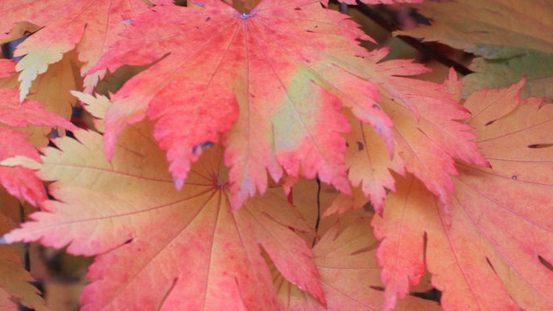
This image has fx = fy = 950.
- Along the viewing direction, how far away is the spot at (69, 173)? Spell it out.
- Twenty-four centimetres.
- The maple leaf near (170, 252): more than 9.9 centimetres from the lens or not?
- Yes.
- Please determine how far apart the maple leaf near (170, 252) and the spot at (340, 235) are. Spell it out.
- Five centimetres.
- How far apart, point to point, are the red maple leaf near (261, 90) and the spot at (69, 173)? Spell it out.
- Five centimetres.
